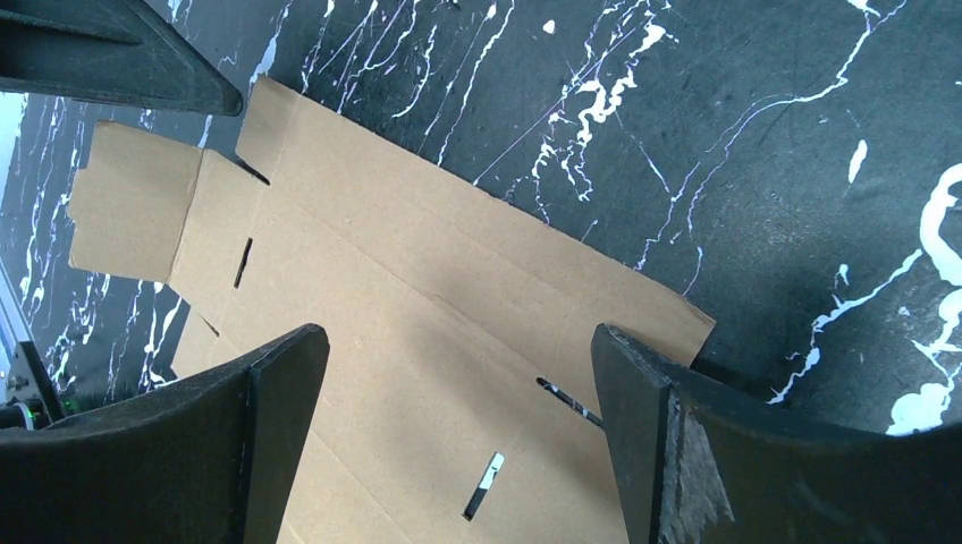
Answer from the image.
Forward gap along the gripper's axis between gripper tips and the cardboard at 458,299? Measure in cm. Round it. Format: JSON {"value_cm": 3}
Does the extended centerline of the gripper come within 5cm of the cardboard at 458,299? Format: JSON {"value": true}
